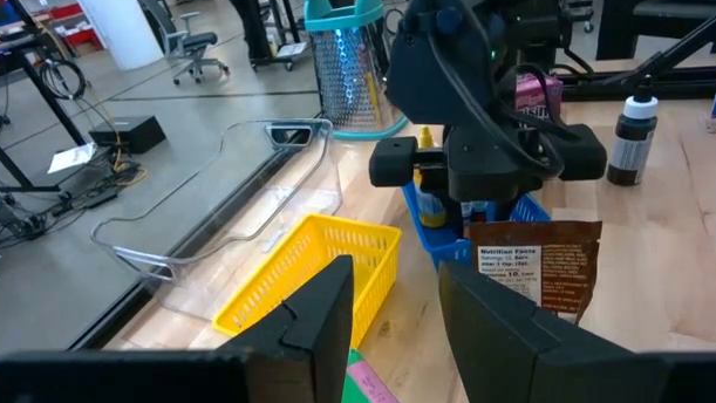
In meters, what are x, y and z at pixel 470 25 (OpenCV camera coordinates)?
(0.059, -0.092, 0.198)

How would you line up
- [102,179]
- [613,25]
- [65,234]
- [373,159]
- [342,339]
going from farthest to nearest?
1. [102,179]
2. [65,234]
3. [613,25]
4. [373,159]
5. [342,339]

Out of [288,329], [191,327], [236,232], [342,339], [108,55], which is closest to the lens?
[288,329]

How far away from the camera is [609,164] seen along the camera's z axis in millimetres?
428

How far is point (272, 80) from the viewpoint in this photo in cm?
366.3

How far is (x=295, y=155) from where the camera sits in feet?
2.103

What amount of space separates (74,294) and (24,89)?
4089mm

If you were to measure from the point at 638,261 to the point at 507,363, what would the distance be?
0.356 metres

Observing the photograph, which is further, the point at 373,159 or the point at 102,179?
the point at 102,179

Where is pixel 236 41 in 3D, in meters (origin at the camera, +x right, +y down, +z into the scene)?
(-1.524, -1.998, 4.760)

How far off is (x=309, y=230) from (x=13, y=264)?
2513 mm

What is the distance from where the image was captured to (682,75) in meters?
0.558

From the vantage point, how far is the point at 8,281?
76.97 inches

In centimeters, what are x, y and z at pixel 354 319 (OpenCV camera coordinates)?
(-0.3, 9.4, 30.1)

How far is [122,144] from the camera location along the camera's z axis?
9.305 feet

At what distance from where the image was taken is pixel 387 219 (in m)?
0.463

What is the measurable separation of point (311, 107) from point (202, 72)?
206.5 centimetres

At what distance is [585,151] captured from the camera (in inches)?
11.22

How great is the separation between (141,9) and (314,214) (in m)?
5.127

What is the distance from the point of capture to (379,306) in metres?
0.352

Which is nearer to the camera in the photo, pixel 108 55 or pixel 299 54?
pixel 299 54

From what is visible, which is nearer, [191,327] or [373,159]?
[373,159]

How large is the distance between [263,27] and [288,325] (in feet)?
13.401
